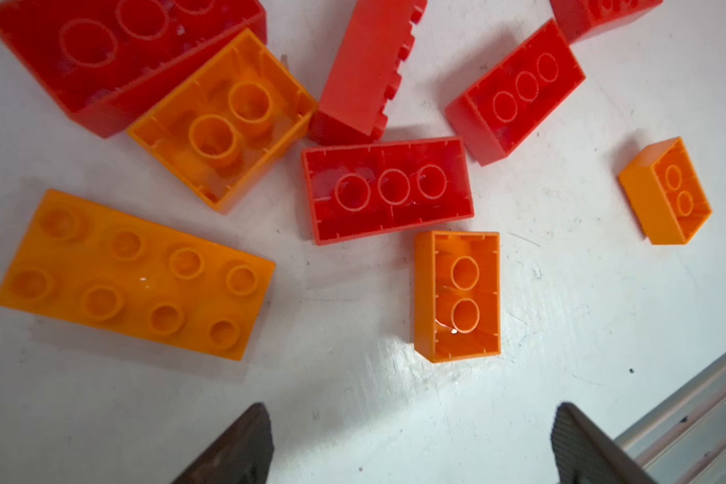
Suppose the camera faces due south. Is the studs-up brick located at [133, 275] on the west or east side of the upturned brick located at [457, 296]?
east
For someone opposite the camera, to bring the studs-up brick located at [133, 275] closer to the upturned brick located at [457, 296], should I say move it to your left or right?
left
